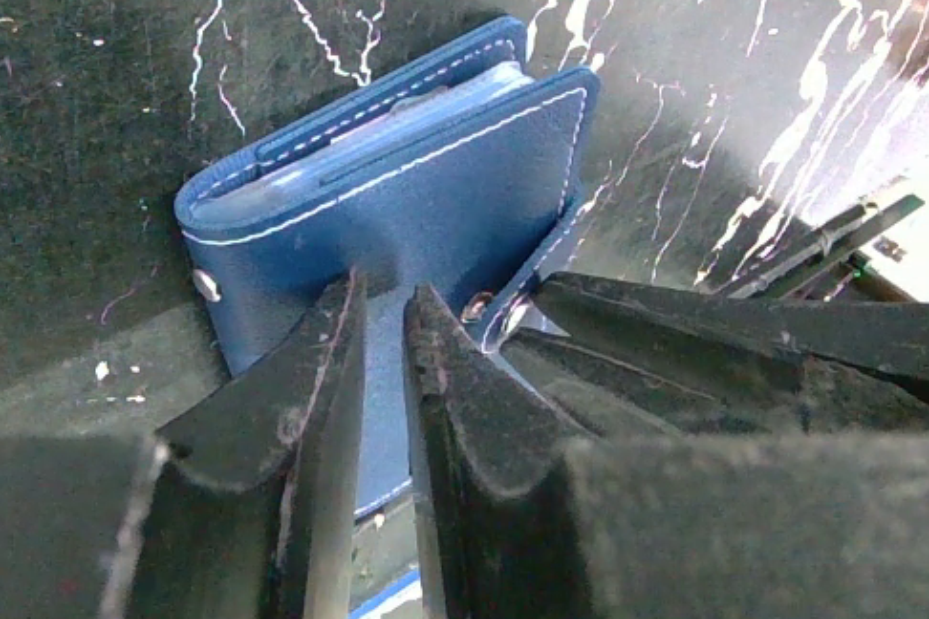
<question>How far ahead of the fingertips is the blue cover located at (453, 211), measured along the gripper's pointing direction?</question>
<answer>Estimated 0.4 inches.</answer>
